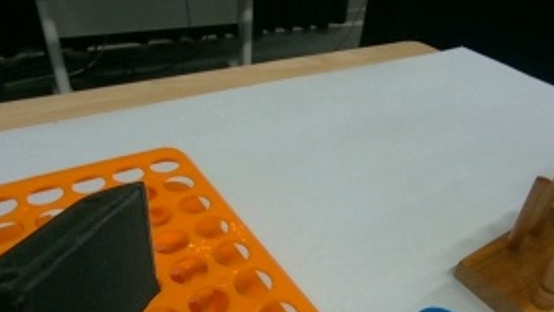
<question>Does the gap between the lens and point (501, 141) exceed 800 mm?</question>
<answer>No</answer>
<question>Does the gap between the lens and point (479, 42) exceed 2300 mm?</question>
<answer>No</answer>
<question>Work out how far point (254, 267) is from the camera's viewpoint. Reply in plain English.</question>
<answer>That's 213 mm.</answer>
<question>Give the 3D distance separating point (501, 141) and point (335, 81). Reply in plain English.</question>
<answer>Close to 208 mm.</answer>
<question>Which lies at a shorter distance from the camera: point (287, 22) or point (357, 234)? Reply in plain English.</question>
<answer>Pretty sure it's point (357, 234).</answer>
<question>I'm wondering how far point (357, 234) is from point (333, 245). Reply in plain English.</question>
<answer>Looks like 23 mm.</answer>
<question>Where along the depth axis is point (335, 81), counting from the camera? Reply in plain English.</question>
<answer>Its depth is about 538 mm.</answer>
